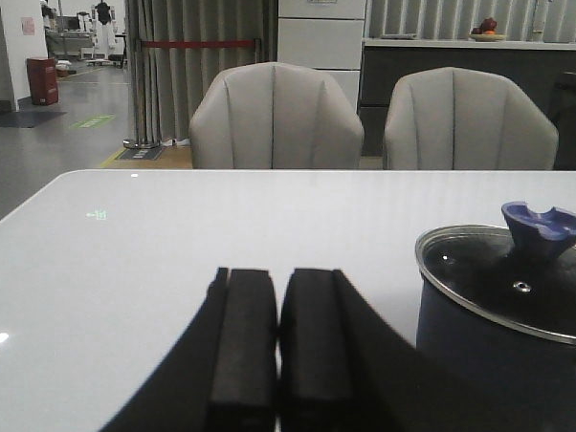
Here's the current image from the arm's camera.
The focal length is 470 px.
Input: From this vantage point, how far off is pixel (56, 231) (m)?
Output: 0.630 m
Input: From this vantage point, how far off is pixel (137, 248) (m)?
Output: 0.591 m
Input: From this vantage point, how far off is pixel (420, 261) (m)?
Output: 0.372 m
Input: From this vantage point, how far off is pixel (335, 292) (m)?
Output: 0.112 m
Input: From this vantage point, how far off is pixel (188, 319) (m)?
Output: 0.456 m
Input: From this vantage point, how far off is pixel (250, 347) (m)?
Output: 0.093 m
